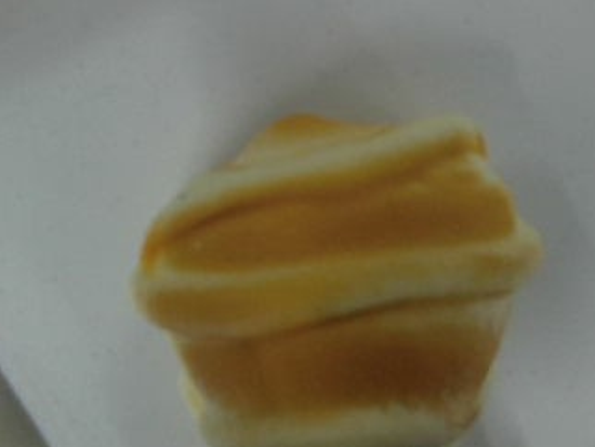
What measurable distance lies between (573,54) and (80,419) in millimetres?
114

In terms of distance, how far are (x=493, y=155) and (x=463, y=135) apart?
2.9 centimetres

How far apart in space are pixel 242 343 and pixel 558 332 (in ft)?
0.234

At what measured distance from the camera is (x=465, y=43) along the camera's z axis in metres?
0.150

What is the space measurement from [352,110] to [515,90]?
0.095 ft

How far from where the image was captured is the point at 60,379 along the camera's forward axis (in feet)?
0.550

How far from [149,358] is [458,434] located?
0.065 metres

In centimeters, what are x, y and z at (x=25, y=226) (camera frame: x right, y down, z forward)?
(-5.0, 0.1, 15.8)

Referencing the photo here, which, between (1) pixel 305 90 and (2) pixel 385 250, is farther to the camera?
(1) pixel 305 90

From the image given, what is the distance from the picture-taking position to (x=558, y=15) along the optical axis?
5.84 inches

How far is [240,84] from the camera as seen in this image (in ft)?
0.495

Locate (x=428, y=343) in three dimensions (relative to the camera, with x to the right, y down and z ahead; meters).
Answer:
(0.018, 0.017, 0.124)

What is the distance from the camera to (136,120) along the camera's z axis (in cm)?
15.2

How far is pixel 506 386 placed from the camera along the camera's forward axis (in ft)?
0.558

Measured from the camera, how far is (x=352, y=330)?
123mm

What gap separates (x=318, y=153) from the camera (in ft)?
0.421

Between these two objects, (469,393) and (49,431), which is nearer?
(469,393)

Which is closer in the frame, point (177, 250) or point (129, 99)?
point (177, 250)

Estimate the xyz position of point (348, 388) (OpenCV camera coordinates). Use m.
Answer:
(0.007, 0.023, 0.123)

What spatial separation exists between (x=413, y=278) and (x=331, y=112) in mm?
42

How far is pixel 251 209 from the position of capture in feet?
0.413
